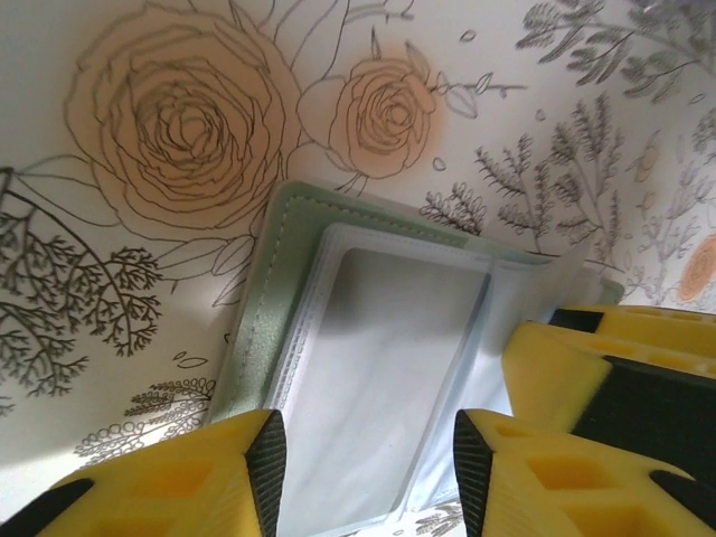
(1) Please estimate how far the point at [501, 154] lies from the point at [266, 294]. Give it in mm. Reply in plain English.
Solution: The vector from the point at [501, 154] to the point at [266, 294] has a length of 75 mm.
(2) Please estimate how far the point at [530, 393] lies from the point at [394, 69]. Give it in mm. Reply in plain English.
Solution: The vector from the point at [530, 393] to the point at [394, 69] has a length of 88 mm.
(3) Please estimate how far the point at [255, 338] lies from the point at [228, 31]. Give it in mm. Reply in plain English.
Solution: The vector from the point at [255, 338] to the point at [228, 31] has a length of 60 mm.
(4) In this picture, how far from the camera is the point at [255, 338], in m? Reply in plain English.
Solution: The depth of the point at [255, 338] is 0.096 m.
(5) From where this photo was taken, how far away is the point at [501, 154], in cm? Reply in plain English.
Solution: The point at [501, 154] is at a depth of 12.1 cm.
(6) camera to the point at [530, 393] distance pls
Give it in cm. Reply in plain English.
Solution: The point at [530, 393] has a depth from the camera of 11.6 cm.
